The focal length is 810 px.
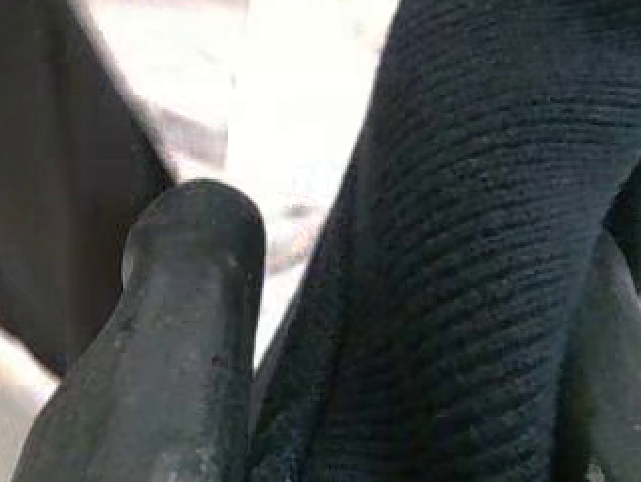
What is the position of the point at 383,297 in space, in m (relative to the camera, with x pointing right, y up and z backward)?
(0.005, -0.005, -0.067)

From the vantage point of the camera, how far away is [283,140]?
1014mm

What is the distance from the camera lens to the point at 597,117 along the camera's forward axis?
0.216ft

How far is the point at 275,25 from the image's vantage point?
1151 mm

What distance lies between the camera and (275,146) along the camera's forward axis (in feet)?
3.303

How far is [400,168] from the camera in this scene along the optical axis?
0.221 feet

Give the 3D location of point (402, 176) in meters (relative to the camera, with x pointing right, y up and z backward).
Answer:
(0.007, 0.005, -0.067)

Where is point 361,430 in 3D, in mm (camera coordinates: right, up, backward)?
(3, -16, -68)

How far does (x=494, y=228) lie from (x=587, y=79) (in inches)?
0.60

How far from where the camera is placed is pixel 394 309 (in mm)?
66

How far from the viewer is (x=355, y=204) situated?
0.243 ft

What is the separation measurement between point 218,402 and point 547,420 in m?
0.025

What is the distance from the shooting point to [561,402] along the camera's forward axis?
6.3cm

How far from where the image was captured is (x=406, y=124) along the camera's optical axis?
0.068 metres

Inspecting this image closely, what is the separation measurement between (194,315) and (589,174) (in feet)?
0.113

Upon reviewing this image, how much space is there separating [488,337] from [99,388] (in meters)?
0.030
